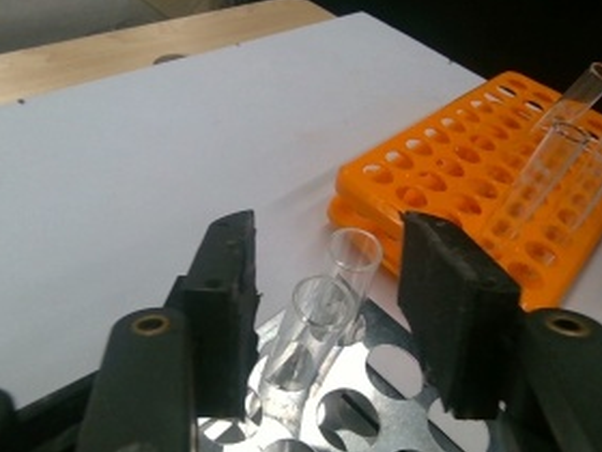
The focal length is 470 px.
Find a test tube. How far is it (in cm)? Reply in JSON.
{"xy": [557, 151], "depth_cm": 19.0}
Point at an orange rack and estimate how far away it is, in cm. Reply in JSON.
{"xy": [441, 173], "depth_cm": 26.5}
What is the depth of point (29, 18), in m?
1.67
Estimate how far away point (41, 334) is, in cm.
20.8
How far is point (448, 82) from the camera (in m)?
0.46
